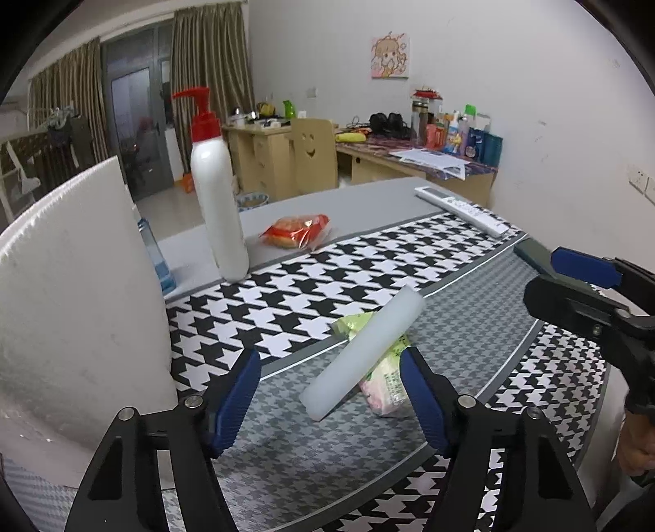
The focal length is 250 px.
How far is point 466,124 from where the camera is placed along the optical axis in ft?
2.68

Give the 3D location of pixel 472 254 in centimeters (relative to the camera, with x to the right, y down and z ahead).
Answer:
(19.0, -4.0, 29.7)

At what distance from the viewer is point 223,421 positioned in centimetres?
6.9

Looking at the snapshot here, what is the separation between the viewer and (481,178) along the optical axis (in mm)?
810

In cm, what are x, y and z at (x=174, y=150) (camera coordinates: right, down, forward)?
(-209.8, -181.4, 256.3)

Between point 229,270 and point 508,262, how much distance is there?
0.35 m

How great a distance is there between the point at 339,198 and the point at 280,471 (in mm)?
401

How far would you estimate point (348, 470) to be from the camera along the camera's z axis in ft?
0.40

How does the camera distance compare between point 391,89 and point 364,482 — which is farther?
point 391,89

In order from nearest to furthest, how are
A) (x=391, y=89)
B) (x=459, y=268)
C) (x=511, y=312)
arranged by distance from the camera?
(x=511, y=312), (x=459, y=268), (x=391, y=89)

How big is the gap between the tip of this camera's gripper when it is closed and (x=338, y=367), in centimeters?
2.7

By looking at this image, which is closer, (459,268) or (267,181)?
(459,268)

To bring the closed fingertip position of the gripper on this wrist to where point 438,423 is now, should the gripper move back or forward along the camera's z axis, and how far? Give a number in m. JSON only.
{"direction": "back", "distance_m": 0.063}

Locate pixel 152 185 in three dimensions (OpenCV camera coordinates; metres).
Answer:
(-2.509, -1.406, 2.713)

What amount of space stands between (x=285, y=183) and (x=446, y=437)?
178.1 cm

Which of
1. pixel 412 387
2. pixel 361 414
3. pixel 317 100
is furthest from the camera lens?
pixel 317 100

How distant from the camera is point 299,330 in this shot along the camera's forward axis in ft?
0.68

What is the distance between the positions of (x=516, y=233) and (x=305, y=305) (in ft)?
1.30

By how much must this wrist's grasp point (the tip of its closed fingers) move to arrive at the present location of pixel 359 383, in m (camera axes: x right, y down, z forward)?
(0.021, 0.033, 0.032)

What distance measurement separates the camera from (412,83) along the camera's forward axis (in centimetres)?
96.6

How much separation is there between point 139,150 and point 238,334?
3.77 metres

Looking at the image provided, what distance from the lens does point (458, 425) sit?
0.209ft

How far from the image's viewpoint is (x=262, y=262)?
10.98 inches

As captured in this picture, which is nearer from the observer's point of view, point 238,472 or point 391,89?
point 238,472

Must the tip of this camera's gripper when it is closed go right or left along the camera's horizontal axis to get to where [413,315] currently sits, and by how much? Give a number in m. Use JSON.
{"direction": "right", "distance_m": 0.053}

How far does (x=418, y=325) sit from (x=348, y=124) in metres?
1.74

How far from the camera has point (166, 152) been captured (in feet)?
8.41
